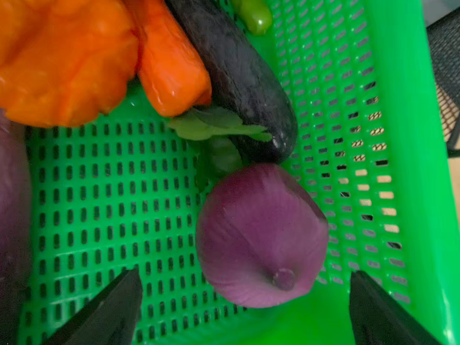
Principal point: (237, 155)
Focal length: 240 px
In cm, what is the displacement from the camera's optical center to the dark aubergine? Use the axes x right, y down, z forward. -0.1, -3.8, 14.2
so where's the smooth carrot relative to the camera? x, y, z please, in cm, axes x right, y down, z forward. -3.8, -4.2, 12.7
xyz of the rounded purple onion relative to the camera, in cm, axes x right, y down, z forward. 0.8, 3.6, 10.8
